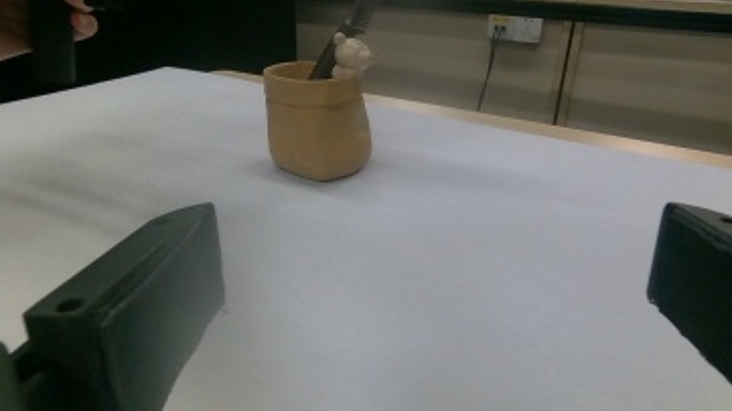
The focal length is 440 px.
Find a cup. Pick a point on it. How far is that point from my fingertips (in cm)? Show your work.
Where the fingertips would meet: at (429, 213), depth ≈ 11.2 cm
Cup: at (319, 132), depth ≈ 32.6 cm
Forward = object depth − fingertip depth = 32.6 − 11.2 = 21.4 cm
Right of the fingertips ≈ -6.4 cm
Down from the fingertips ≈ -4.7 cm
Total distance = √(forward² + right² + down²) = √(21.4² + (-6.4)² + (-4.7)²) = 22.8 cm
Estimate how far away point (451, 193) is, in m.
0.330
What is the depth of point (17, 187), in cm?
33.1
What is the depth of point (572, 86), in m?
1.430
